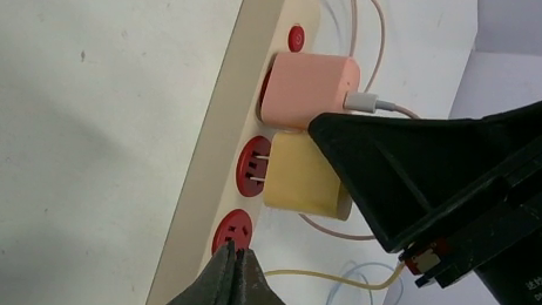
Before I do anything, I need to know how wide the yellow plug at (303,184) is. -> 3.7 cm
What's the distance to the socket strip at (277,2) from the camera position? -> 25.7 cm
